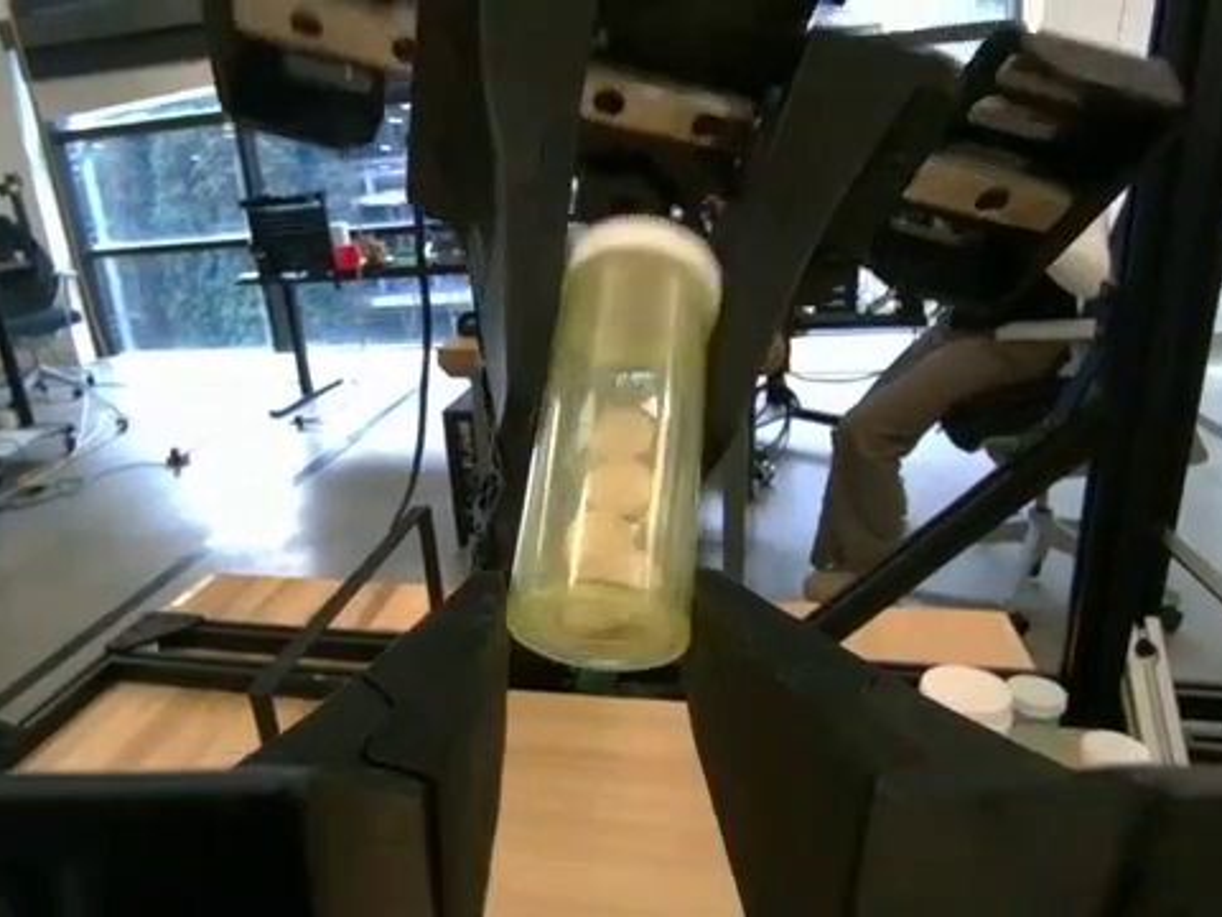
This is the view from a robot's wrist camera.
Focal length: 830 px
A pointer held at the yellow-green bottle @ (604, 564) should indicate the white cap @ (968, 689). Which way in the image does it aim horizontally, left or right?
right

A person facing toward the camera: which side of the yellow-green bottle @ (604, 564) is the white cap @ (968, 689) on for them, left or right?
left

